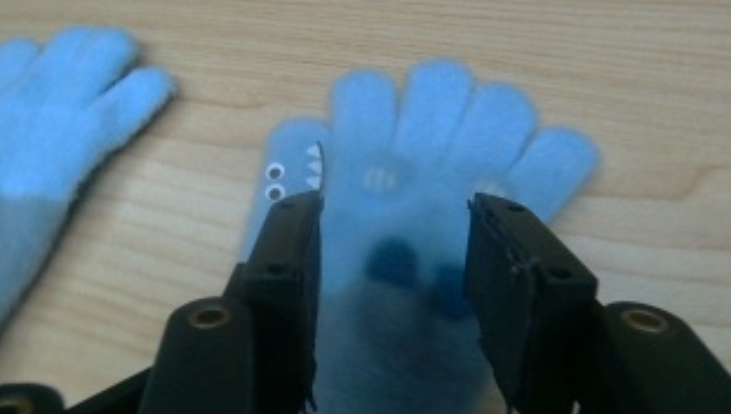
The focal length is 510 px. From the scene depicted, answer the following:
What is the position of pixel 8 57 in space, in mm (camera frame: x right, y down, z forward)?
(-125, -52, 173)

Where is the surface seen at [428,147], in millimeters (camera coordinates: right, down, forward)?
(19, -18, 154)

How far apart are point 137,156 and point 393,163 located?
8.1 cm

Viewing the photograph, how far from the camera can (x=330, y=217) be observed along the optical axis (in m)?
0.146

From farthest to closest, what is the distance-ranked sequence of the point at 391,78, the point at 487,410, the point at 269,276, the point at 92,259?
the point at 391,78 > the point at 92,259 > the point at 487,410 > the point at 269,276

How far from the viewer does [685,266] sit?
13.4 cm

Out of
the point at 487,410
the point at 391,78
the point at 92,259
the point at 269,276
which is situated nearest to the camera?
the point at 269,276

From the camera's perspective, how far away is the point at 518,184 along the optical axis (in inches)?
5.62

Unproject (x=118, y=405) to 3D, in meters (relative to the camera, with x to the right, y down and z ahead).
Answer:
(-0.031, 0.025, 0.063)

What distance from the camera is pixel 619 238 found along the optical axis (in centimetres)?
13.9

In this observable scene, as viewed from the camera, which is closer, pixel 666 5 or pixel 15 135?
pixel 15 135

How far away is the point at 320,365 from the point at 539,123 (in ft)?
0.312

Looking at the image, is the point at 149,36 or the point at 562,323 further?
the point at 149,36

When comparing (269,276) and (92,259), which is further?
(92,259)

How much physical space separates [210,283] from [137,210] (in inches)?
1.37

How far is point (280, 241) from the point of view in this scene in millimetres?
83

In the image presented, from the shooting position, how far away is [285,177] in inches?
5.99

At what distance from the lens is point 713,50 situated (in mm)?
165

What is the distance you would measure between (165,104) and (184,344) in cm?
12.5

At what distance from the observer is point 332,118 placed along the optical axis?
161mm

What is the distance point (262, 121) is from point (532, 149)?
3.25 inches

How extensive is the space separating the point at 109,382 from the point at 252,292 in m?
0.081

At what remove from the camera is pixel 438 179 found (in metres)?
0.149
